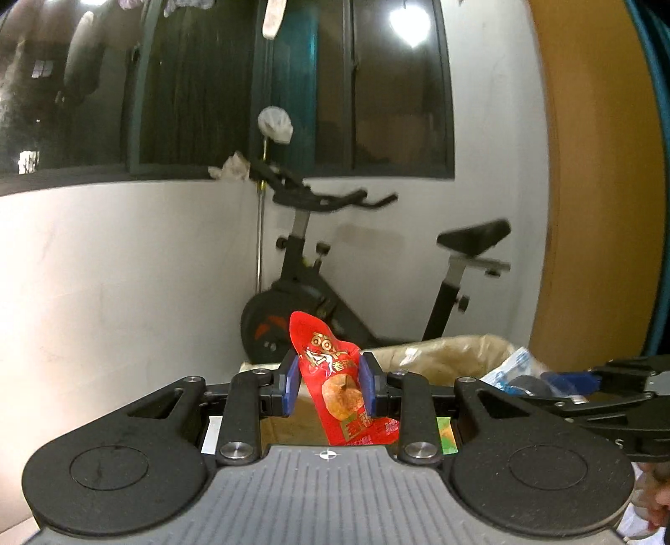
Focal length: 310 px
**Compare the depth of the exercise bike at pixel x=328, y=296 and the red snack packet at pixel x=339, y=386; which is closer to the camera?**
red snack packet

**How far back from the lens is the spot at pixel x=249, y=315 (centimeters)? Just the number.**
131.1

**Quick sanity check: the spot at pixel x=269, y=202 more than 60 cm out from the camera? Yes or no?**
Yes.

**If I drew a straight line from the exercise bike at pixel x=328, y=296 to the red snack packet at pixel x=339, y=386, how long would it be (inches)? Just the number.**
39.3

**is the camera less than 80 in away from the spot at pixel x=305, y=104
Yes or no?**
Yes.

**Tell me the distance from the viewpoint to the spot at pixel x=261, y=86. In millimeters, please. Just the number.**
1443

